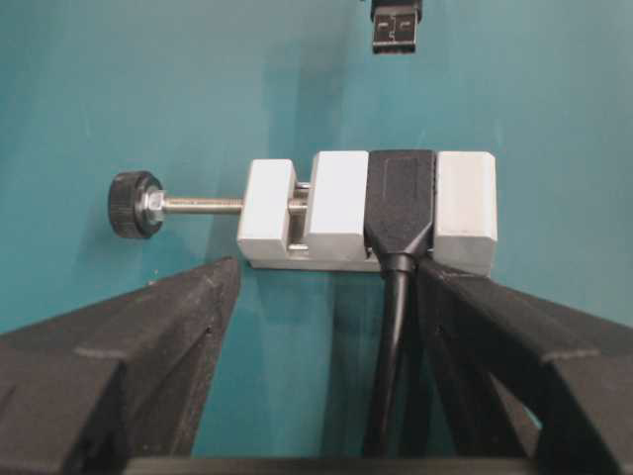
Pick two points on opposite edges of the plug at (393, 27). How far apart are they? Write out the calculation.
Actual size: about 1.0 cm
Opposite edges: (373, 27), (417, 27)
Apparent size = 417 - 373 = 44 px
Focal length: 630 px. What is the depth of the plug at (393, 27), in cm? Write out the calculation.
Distance = focal length * actual size / apparent size = 630 * 1.0 / 44 = 14.3 cm
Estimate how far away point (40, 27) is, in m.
0.229
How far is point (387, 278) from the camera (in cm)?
14.4
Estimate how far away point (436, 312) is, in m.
0.134
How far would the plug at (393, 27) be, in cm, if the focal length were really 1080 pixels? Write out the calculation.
Distance = focal length * actual size / apparent size = 1080 * 1.0 / 44 = 24.5 cm
